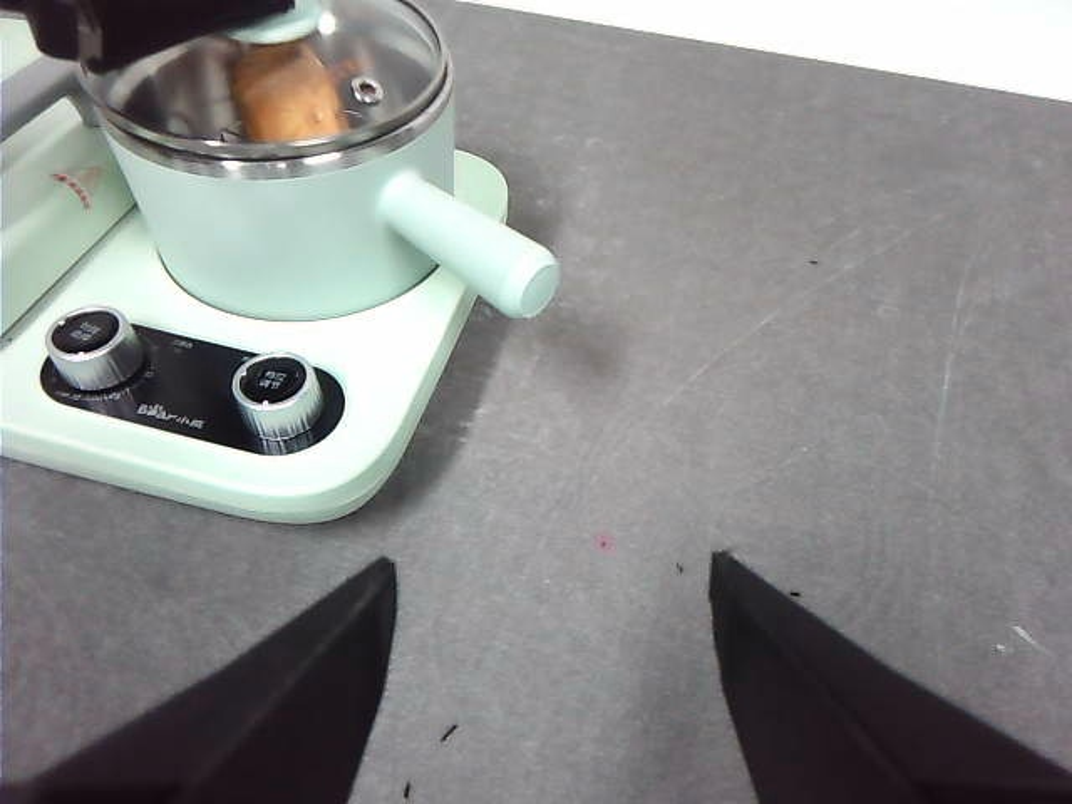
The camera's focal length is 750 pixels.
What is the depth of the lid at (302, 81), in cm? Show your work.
Actual size ~ 14.4 cm
Edge pixels: (136, 136), (438, 36)
Apparent size = sqrt((438 - 136)**2 + (136 - 36)**2) = 318 px
Distance = focal length * actual size / apparent size = 750 * 14.4 / 318 = 34.0 cm
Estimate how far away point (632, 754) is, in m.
0.301
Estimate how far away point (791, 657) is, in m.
0.087
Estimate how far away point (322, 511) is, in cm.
31.6
